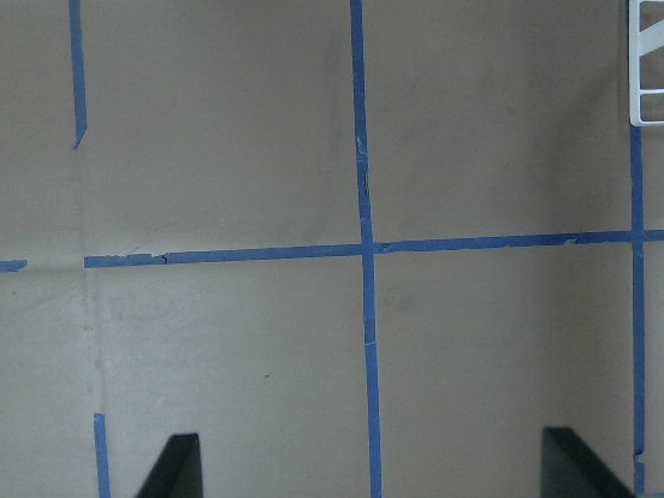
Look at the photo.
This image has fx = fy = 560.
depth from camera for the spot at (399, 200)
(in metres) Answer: 0.491 metres
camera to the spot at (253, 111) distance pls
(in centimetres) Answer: 48.5 centimetres
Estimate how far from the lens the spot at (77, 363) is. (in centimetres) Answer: 50.0 centimetres
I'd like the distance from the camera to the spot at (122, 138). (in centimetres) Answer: 48.7 centimetres
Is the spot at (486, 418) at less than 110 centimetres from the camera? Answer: yes
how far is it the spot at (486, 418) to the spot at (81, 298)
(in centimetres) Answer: 37.7 centimetres
